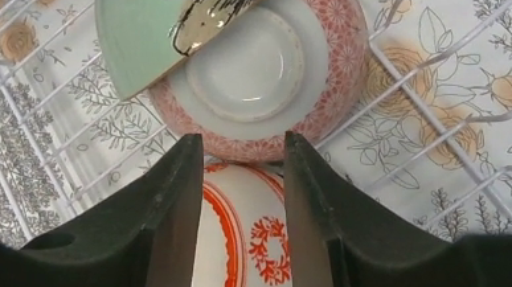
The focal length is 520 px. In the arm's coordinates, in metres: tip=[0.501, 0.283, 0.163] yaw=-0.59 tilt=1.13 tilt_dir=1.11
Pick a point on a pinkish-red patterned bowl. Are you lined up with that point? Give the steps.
Pinkish-red patterned bowl: pixel (259, 80)
Going straight down, the gripper lands at: (317, 173)
Offset right in the image ~ -0.009 m
Offset up in the image ~ 0.033 m
Image right, in the arm's axes = (cos(yaw), sin(yaw)) = (cos(-0.59), sin(-0.59)) = (0.831, -0.556)
Image up, in the arm's axes = (-sin(yaw), cos(yaw)) = (0.556, 0.831)
Move = offset right * image right + offset up * image up = -0.009 * (0.831, -0.556) + 0.033 * (0.556, 0.831) = (0.011, 0.032) m
New position = tip + move = (0.501, 0.283) + (0.011, 0.032) = (0.512, 0.315) m
Length of the move = sqrt(0.011**2 + 0.032**2) = 0.034 m
Lined up (within 0.02 m)? 0.034 >= 0.02, so no
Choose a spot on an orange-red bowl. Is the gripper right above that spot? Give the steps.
Orange-red bowl: pixel (246, 286)
Going straight down, the gripper lands at: (317, 173)
Offset right in the image ~ -0.015 m
Offset up in the image ~ -0.046 m
Image right, in the arm's axes = (cos(yaw), sin(yaw)) = (cos(-0.59), sin(-0.59)) = (0.831, -0.556)
Image up, in the arm's axes = (-sin(yaw), cos(yaw)) = (0.556, 0.831)
Move = offset right * image right + offset up * image up = -0.015 * (0.831, -0.556) + (-0.046) * (0.556, 0.831) = (-0.038, -0.030) m
New position = tip + move = (0.501, 0.283) + (-0.038, -0.030) = (0.463, 0.253) m
Length of the move = sqrt((-0.038)**2 + (-0.030)**2) = 0.048 m
Lined up (within 0.02 m)? 0.048 >= 0.02, so no
